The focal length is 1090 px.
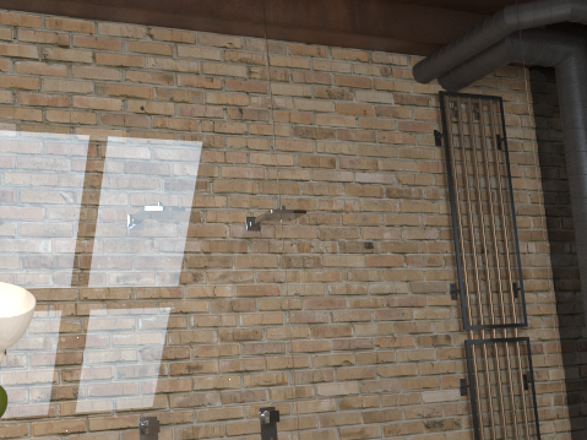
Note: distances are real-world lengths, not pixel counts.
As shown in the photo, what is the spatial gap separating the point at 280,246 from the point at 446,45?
4.53 ft

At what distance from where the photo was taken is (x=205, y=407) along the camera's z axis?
4.33 metres

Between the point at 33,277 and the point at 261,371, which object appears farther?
the point at 261,371

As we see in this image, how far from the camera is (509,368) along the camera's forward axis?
196 inches

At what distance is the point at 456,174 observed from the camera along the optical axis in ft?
16.7

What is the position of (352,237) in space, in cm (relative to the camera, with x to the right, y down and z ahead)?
(26, 8, 478)

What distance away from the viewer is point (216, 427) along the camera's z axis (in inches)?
170

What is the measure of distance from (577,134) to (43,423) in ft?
11.2

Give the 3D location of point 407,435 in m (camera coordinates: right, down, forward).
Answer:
(0.50, 0.94, 4.69)

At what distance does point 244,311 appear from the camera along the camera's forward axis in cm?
448

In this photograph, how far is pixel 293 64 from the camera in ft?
15.9

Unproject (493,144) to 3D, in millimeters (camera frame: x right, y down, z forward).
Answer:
(968, -370, 5226)

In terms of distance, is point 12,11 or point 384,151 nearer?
point 12,11

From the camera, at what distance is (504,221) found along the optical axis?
5156mm

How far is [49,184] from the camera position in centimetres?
426

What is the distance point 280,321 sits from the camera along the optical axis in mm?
4542

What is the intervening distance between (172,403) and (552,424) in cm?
187

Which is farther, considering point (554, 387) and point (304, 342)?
point (554, 387)

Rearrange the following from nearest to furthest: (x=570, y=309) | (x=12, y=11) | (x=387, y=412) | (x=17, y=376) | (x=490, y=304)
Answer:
(x=17, y=376)
(x=12, y=11)
(x=387, y=412)
(x=490, y=304)
(x=570, y=309)

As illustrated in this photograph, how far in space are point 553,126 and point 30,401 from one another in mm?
3790

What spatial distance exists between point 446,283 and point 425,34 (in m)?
1.20

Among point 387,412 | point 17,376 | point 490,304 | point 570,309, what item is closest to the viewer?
point 17,376

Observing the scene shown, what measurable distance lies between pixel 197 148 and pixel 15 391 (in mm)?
1215
